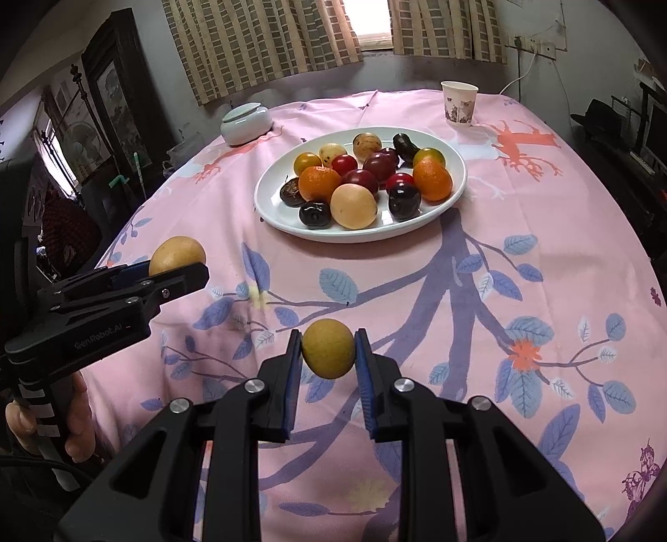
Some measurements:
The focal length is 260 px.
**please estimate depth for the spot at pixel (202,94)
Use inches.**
40.9 inches

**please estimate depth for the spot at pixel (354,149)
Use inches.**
12.8 inches

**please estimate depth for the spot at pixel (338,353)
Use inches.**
4.1 inches

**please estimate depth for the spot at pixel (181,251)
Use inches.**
6.0 inches

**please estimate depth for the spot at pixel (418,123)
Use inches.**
16.4 inches

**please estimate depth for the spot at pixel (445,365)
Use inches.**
6.1 inches

